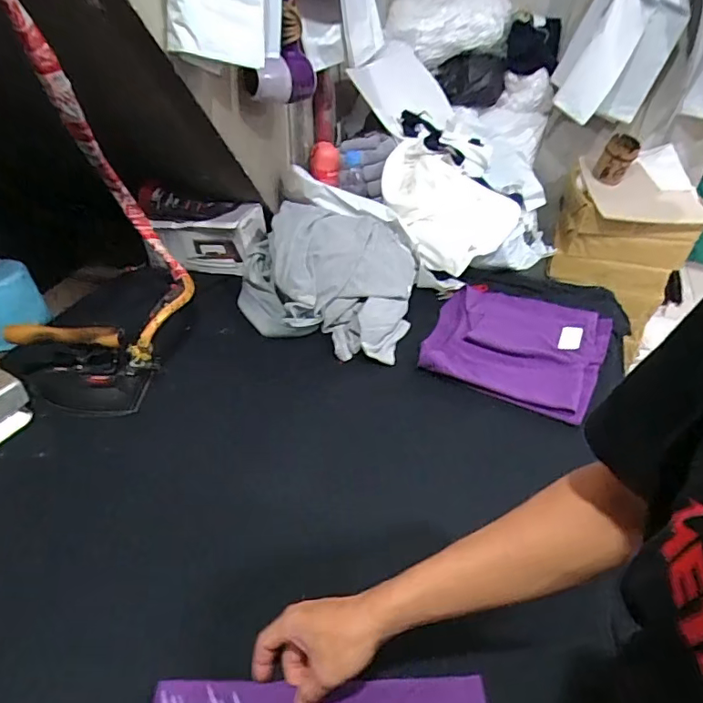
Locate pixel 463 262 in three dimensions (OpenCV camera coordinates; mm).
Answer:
(223, -176, 1051)

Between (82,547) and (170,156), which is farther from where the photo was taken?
(170,156)

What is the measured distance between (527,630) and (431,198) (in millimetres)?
813

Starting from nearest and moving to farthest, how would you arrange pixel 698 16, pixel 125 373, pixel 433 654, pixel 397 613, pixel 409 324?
pixel 397 613, pixel 433 654, pixel 125 373, pixel 409 324, pixel 698 16

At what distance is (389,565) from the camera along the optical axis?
2.396 ft

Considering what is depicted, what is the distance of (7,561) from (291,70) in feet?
2.691

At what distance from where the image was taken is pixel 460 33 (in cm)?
139.8

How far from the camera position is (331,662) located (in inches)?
18.41

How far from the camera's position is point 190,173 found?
1.022 meters

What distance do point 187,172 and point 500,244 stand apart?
0.627 meters

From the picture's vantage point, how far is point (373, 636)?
472 millimetres

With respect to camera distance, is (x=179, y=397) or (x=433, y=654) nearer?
(x=433, y=654)

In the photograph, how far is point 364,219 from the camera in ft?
3.435

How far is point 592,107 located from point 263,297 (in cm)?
103.7

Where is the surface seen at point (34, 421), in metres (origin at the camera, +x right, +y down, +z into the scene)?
(-0.483, 0.106, 0.807)

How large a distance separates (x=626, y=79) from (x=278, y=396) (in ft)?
4.079

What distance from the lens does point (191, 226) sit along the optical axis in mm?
1038

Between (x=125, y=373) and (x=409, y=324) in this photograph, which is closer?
(x=125, y=373)

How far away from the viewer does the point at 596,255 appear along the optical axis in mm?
1459

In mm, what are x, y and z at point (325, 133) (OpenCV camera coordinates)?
(-55, -464, 1128)

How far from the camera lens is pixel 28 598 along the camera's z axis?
2.106ft

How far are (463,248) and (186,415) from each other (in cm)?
60.5

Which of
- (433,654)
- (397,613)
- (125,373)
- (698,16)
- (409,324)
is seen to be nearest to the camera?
(397,613)
